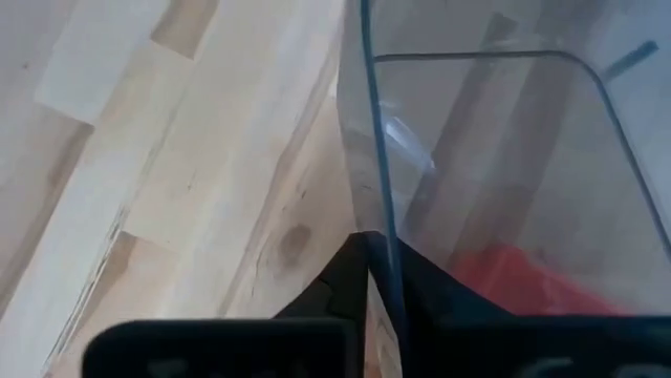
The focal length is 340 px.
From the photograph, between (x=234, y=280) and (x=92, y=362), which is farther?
(x=234, y=280)

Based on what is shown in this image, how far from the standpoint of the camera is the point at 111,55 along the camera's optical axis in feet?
0.747

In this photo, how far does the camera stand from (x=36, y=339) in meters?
0.225

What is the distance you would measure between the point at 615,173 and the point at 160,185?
35.0 cm

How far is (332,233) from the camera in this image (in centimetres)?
24.8

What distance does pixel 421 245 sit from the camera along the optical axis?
0.837 ft

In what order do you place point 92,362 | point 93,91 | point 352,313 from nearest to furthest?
point 92,362, point 352,313, point 93,91

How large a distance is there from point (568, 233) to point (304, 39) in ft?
0.832

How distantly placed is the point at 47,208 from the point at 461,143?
0.962ft

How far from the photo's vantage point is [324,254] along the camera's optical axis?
247 millimetres

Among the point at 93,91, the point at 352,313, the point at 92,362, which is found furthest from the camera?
the point at 93,91

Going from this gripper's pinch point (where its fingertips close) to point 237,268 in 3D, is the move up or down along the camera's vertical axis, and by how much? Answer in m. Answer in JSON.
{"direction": "down", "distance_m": 0.037}

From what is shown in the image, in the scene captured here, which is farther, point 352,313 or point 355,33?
point 355,33

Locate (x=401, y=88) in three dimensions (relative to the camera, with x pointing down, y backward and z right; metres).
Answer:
(-0.075, -0.251, 0.044)

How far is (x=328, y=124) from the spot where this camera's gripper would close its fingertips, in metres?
0.153

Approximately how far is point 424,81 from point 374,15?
0.060 m

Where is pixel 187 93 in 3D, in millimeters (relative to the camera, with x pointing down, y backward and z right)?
(-66, -234, -106)

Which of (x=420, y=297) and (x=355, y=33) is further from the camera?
(x=355, y=33)

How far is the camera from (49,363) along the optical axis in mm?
227

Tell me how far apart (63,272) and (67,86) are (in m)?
0.124

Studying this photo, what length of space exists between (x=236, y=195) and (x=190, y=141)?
1.93 inches

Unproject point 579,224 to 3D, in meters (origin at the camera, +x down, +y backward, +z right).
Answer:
(0.027, -0.271, 0.191)

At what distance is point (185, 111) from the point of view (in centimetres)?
23.4

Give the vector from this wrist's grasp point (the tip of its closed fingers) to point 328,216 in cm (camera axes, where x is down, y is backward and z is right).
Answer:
(0.1, -13.8, -2.0)

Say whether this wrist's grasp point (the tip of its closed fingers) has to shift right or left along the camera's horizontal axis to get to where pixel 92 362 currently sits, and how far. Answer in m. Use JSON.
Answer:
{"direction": "left", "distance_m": 0.037}

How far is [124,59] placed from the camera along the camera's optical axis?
0.750 feet

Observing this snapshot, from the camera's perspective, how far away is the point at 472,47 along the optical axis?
0.258 m
